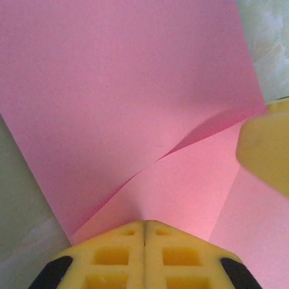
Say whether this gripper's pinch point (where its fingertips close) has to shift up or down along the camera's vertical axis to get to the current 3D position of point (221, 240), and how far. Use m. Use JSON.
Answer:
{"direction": "down", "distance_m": 0.022}

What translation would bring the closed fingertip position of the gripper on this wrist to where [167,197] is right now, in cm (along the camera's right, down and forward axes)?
(1.0, -0.8, 0.3)

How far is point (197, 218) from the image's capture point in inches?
4.39

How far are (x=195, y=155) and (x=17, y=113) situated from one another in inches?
2.77

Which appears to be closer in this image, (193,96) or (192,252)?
(192,252)

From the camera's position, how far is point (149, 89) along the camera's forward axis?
0.085 m

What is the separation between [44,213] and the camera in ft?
0.234

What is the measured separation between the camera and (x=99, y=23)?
2.77 inches

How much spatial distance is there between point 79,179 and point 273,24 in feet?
0.401

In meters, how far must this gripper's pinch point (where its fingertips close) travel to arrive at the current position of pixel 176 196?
0.016

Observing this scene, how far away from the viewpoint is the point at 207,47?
0.097 meters

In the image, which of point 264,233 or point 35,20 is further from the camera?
point 264,233

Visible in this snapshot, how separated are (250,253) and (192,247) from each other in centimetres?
10.3

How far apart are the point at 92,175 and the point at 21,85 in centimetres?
3.4

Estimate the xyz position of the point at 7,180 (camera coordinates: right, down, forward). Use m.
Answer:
(-0.038, 0.010, 0.064)

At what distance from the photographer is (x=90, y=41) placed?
7.0cm

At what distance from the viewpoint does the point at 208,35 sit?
0.317 ft

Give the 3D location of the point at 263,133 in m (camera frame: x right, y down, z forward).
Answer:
(0.034, -0.003, 0.068)

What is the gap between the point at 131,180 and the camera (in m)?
0.087

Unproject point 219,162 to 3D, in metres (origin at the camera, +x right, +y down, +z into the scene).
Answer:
(0.035, 0.008, 0.113)

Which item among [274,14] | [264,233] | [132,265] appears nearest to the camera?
[132,265]

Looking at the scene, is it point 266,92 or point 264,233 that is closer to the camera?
point 266,92

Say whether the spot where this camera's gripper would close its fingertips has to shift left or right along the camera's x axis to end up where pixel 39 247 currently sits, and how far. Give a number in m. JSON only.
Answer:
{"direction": "left", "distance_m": 0.033}

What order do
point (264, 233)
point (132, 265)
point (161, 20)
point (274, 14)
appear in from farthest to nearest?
point (264, 233) → point (274, 14) → point (161, 20) → point (132, 265)

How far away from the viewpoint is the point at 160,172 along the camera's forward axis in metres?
0.094

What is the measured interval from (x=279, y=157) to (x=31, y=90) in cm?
6.9

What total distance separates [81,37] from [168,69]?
34 millimetres
